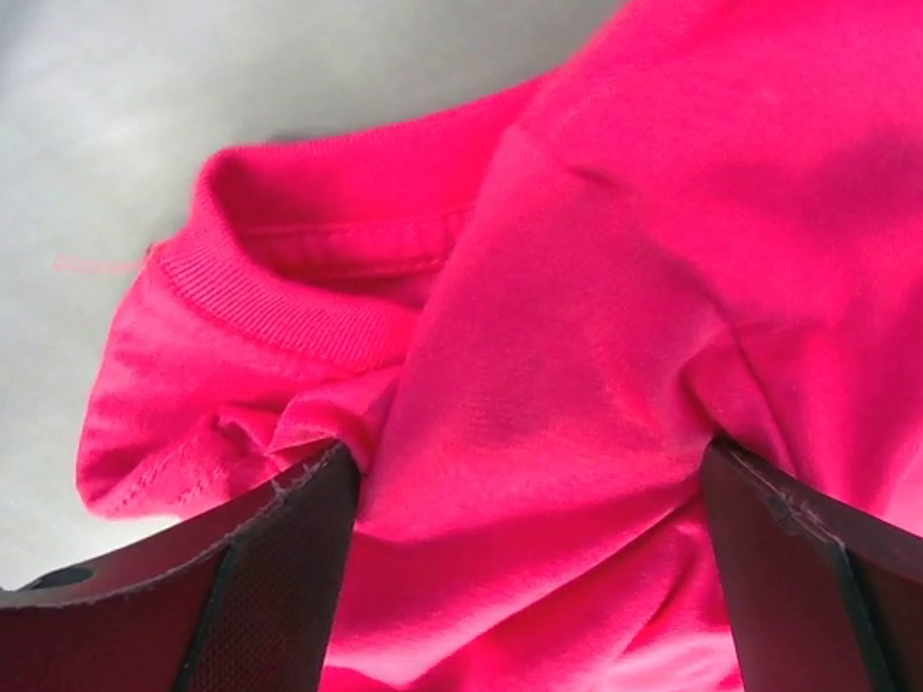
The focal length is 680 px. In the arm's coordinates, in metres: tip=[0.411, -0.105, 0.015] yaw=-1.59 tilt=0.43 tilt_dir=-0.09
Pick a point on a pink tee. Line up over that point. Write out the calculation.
Pink tee: pixel (789, 219)
Going straight down, the gripper lands at: (537, 456)
Offset right in the image ≈ 0.044 m
Offset up in the image ≈ 0.054 m
Image right, in the arm's axes = (cos(yaw), sin(yaw)) = (cos(-1.59), sin(-1.59)) = (-0.019, -1.000)
Image up, in the arm's axes = (-sin(yaw), cos(yaw)) = (1.000, -0.019)
Move = offset right × image right + offset up × image up = 0.044 × (-0.019, -1.000) + 0.054 × (1.000, -0.019) = (0.053, -0.045) m
Goal = tip + move = (0.411, -0.105) + (0.053, -0.045) = (0.464, -0.150) m
Length of the move = √(0.053² + (-0.045)²) = 0.070 m
Lined up to begin with (within 0.02 m)? 0.070 ≥ 0.02, so no
